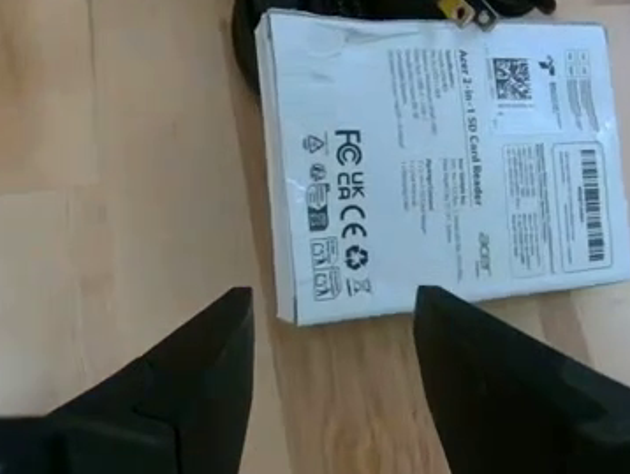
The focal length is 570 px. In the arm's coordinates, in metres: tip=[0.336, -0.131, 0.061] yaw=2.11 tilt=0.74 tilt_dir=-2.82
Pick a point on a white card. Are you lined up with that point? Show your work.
White card: at (444, 155)
Going straight down, the gripper lands at: (279, 356)
Error right in the image ≈ 0.042 m
Error up in the image ≈ 0.053 m
Image right, in the arm's axes = (cos(yaw), sin(yaw)) = (cos(2.11), sin(2.11)) = (-0.513, 0.858)
Image up, in the arm's axes = (-sin(yaw), cos(yaw)) = (-0.858, -0.513)
Move = error right · image right + error up · image up = 0.042 · (-0.513, 0.858) + 0.053 · (-0.858, -0.513) = (-0.067, 0.009) m
Target = tip + move = (0.336, -0.131) + (-0.067, 0.009) = (0.269, -0.122) m
Length of the move = √((-0.067)² + 0.009²) = 0.068 m
Lined up (within 0.02 m)? 0.068 ≥ 0.02, so no
